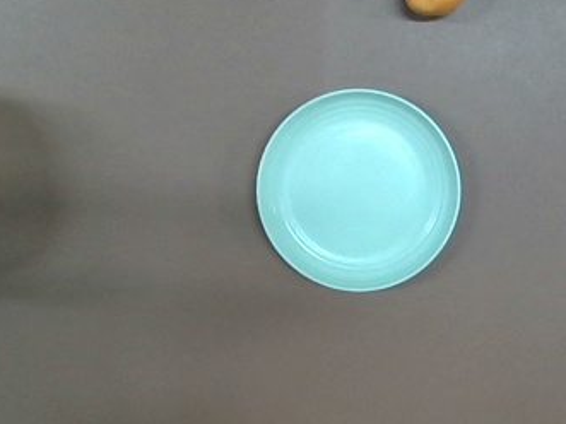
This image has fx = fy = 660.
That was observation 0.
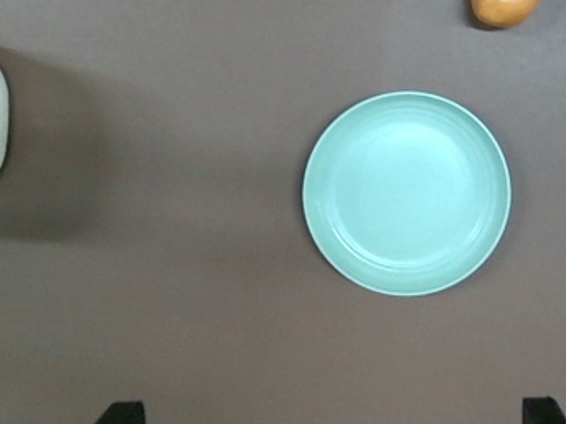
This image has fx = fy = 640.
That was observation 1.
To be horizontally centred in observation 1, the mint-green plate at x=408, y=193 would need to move left.
